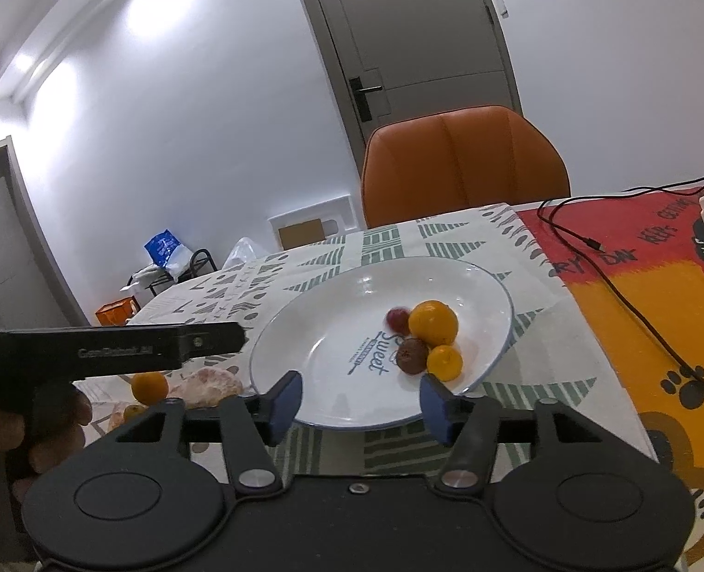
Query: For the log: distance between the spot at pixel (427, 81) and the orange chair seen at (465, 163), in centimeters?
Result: around 98.6cm
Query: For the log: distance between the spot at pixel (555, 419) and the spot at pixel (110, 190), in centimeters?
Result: around 250.9cm
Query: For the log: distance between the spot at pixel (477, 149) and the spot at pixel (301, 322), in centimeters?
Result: around 62.3cm
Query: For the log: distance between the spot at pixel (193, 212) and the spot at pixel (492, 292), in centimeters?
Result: around 198.1cm
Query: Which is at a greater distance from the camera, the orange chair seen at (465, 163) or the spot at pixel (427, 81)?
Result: the spot at pixel (427, 81)
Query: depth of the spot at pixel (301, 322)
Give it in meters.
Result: around 0.318m
